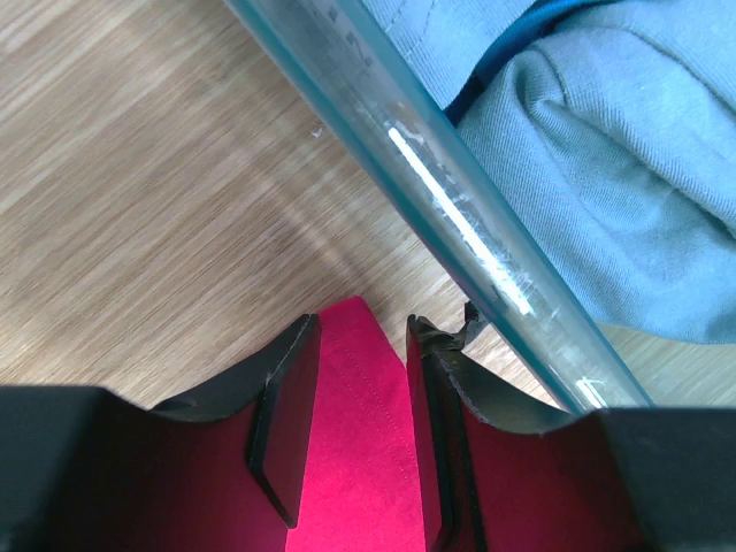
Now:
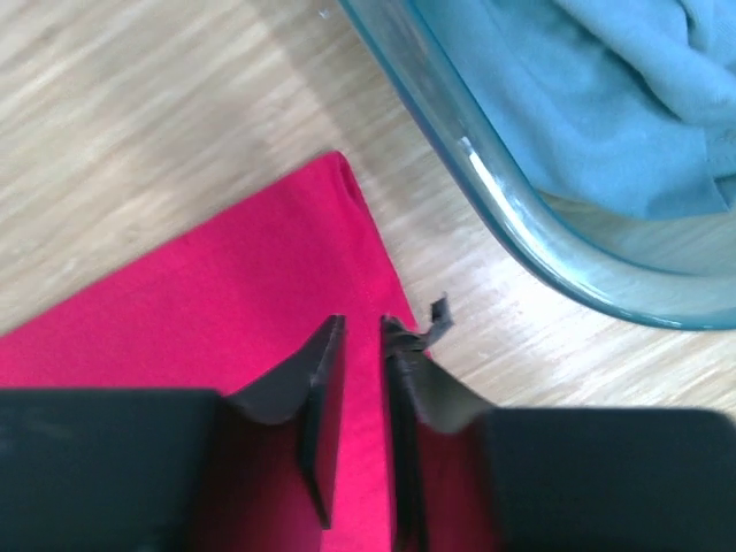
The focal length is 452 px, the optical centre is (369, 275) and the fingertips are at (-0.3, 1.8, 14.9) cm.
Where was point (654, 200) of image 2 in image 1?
[714, 324]
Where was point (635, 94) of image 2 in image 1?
[705, 230]
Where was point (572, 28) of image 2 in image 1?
[644, 173]
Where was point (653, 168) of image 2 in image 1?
[715, 294]
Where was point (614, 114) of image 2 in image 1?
[684, 252]
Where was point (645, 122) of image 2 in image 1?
[716, 258]
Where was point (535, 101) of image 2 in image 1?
[604, 249]
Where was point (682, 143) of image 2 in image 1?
out of view
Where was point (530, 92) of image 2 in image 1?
[600, 240]
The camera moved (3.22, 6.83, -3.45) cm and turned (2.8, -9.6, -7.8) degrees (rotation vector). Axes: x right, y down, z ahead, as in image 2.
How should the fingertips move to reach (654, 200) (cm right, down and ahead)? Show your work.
In image 1: (714, 324)
Lens distortion: small
Without the rotation = (714, 324) rotated by (-2.8, 9.6, 7.8) degrees = (843, 417)
Disparity in y = 417 - 200 = 217 px
Pixels from centre = 417 - 275 = 142 px
Depth = (focal length * move down - pixels from centre * move ahead) / disparity = (452 * 6.83 - 142 * (-3.45)) / 217 = (3087.16 - (-489.9)) / 217 = 3577.06 / 217 = 16.5 cm
Right of the camera = (x - centre x) * depth / focal length = (654 - 369) * 16.5 / 452 = 10.4 cm
Down from the camera = (y - centre y) * depth / focal length = (200 - 275) * 16.5 / 452 = -2.7 cm
From the fingertips = (right, down, depth) - fingertips = (10.4, -2.7, 16.5) - (-0.3, 1.8, 14.9) = (10.7, -4.5, 1.6) cm
Between the fingers? no
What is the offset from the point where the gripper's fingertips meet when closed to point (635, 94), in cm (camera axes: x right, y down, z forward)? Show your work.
In image 1: (705, 230)
Lens distortion: small
Without the rotation = (705, 230) rotated by (-2.8, 9.6, 7.8) degrees = (842, 306)
Disparity in y = 306 - 94 = 212 px
Pixels from centre = 306 - 275 = 31 px
Depth = (focal length * move down - pixels from centre * move ahead) / disparity = (452 * 6.83 - 31 * (-3.45)) / 212 = (3087.16 - (-106.95)) / 212 = 3194.11 / 212 = 15.1 cm
Right of the camera = (x - centre x) * depth / focal length = (635 - 369) * 15.1 / 452 = 8.9 cm
Down from the camera = (y - centre y) * depth / focal length = (94 - 275) * 15.1 / 452 = -6.0 cm
From the fingertips = (right, down, depth) - fingertips = (8.9, -6.0, 15.1) - (-0.3, 1.8, 14.9) = (9.2, -7.8, 0.2) cm
Between the fingers? no
